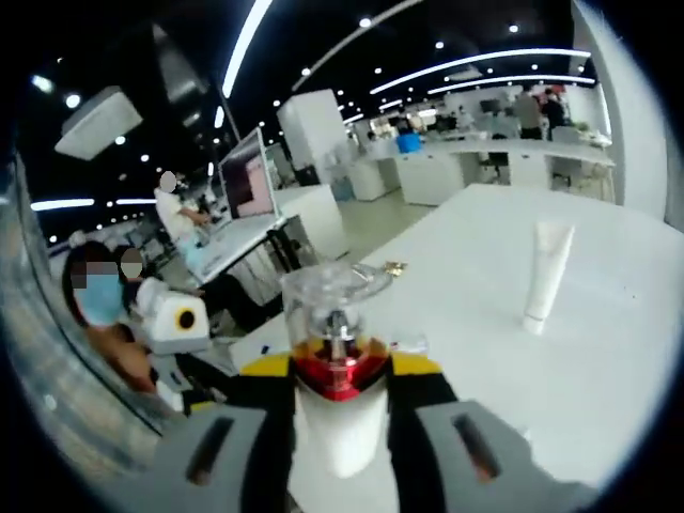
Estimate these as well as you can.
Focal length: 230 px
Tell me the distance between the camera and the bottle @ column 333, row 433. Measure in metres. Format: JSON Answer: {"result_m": 0.09}
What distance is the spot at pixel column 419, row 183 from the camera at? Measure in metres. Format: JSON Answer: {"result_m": 2.66}
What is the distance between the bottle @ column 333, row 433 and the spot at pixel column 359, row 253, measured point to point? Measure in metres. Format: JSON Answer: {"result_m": 2.14}
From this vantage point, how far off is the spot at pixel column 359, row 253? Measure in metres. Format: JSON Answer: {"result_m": 2.22}
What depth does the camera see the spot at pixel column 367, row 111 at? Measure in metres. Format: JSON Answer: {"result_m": 4.94}
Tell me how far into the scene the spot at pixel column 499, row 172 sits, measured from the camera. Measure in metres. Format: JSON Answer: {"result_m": 2.47}
